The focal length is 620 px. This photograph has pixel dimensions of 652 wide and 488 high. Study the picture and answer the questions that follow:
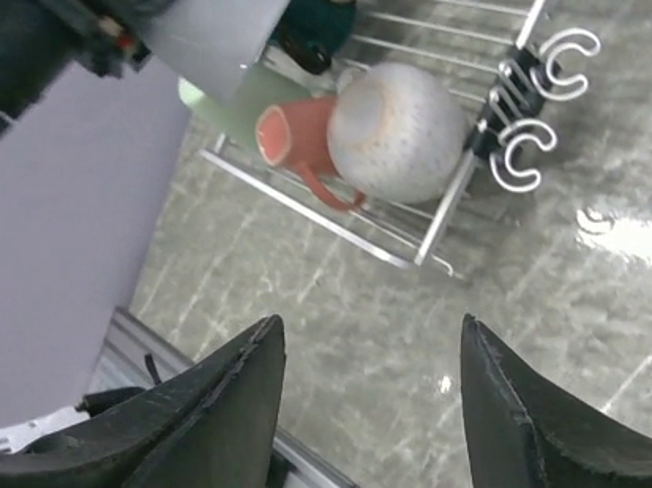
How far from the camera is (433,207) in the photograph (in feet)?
1.74

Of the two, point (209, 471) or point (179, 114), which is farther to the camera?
point (179, 114)

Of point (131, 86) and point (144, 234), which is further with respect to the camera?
point (144, 234)

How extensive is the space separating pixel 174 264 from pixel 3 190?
20.3 centimetres

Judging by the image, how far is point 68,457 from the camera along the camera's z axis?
0.233ft

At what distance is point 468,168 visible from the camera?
434 millimetres

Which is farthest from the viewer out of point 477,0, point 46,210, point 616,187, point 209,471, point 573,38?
point 46,210

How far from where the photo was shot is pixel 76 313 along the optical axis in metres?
0.83

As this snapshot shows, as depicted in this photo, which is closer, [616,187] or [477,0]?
[616,187]

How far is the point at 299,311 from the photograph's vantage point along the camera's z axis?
24.43 inches

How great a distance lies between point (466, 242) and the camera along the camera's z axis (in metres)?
0.50

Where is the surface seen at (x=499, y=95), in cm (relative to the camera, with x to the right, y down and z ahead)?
(12.0, -10.3, 42.1)

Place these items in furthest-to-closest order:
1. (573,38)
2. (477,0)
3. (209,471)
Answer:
1. (477,0)
2. (573,38)
3. (209,471)

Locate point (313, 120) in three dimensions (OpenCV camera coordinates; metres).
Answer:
(-0.009, -0.094, 0.480)

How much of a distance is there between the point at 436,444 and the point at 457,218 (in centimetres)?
18.3

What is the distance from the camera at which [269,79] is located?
563mm

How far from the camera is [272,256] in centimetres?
66.7

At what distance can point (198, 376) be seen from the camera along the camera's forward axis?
107mm

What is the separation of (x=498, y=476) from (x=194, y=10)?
0.33 meters

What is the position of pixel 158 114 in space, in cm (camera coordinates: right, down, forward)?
(-21.3, -16.6, 82.5)

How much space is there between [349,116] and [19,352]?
0.58 meters

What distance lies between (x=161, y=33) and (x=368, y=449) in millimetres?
362

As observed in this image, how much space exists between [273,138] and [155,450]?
42.4 centimetres
